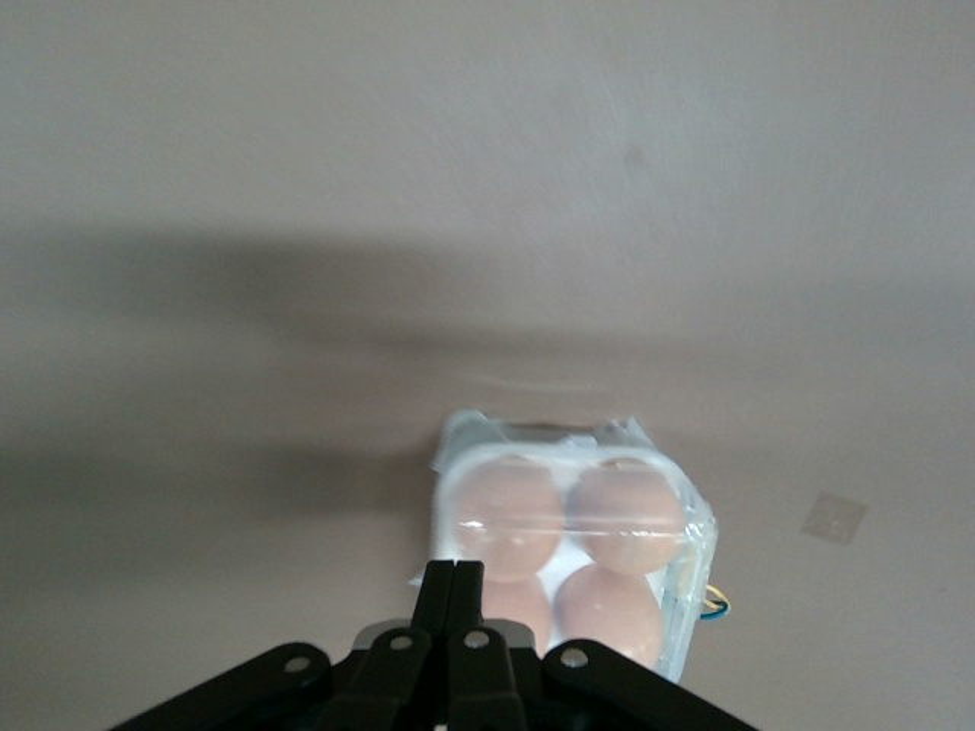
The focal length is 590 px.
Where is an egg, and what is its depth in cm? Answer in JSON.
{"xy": [611, 608], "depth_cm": 22.9}
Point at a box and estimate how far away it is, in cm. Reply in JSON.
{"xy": [590, 532], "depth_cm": 21.5}
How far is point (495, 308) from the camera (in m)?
0.240
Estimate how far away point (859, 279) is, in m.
0.255
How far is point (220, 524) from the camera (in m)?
0.251
